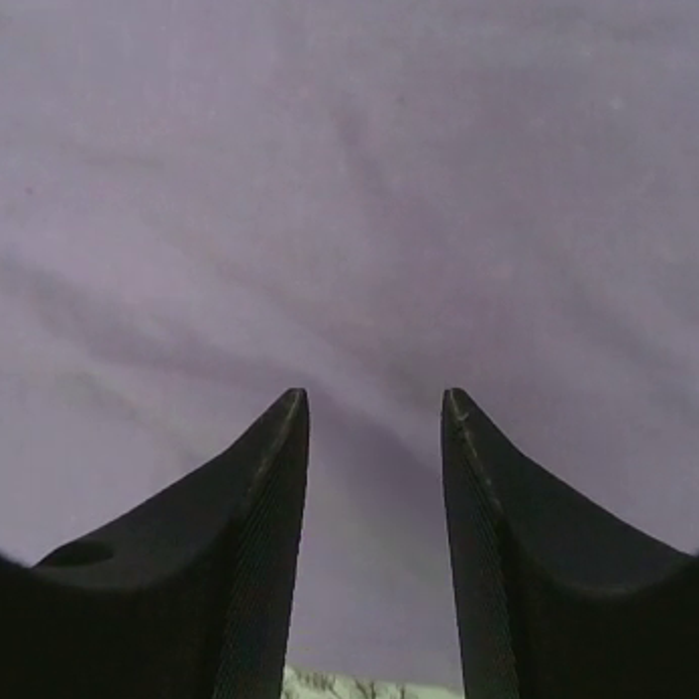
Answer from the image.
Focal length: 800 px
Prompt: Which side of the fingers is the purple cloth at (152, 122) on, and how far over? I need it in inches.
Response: left 2.3 inches

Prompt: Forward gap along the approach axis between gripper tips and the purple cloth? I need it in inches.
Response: 3.5 inches

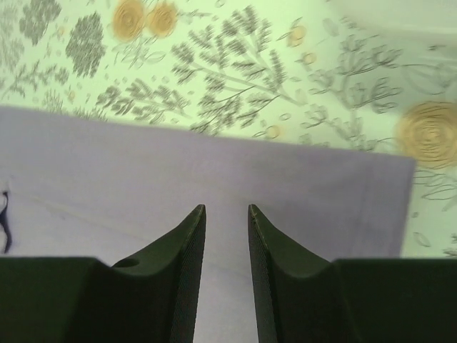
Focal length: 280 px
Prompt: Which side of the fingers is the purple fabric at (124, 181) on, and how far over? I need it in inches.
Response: left 3.8 inches

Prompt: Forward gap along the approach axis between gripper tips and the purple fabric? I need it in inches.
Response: 3.3 inches

